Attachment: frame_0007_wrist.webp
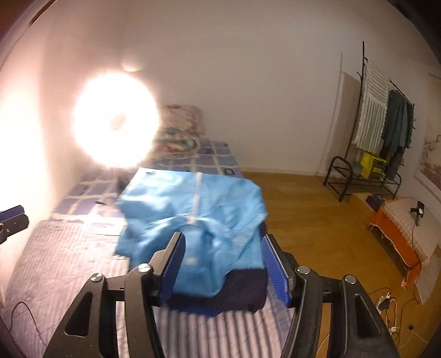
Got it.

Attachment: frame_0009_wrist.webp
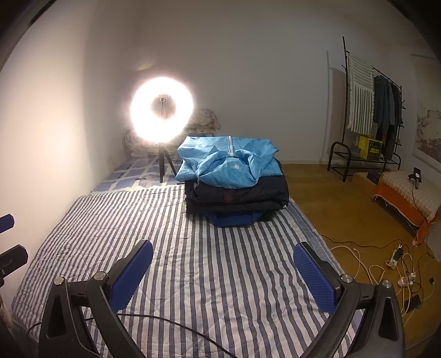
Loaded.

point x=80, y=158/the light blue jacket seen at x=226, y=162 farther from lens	Point x=80, y=158
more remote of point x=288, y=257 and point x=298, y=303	Point x=288, y=257
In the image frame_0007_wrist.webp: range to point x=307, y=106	139.6 centimetres
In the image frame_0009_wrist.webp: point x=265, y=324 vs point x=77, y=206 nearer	Point x=265, y=324
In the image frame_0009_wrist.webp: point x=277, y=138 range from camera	177.2 centimetres
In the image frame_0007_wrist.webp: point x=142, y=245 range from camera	27.1 centimetres
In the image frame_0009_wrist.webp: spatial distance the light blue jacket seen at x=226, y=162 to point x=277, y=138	154.9 centimetres
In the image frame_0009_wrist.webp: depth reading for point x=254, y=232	42.5 centimetres
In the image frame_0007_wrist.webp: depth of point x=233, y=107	136.3 centimetres
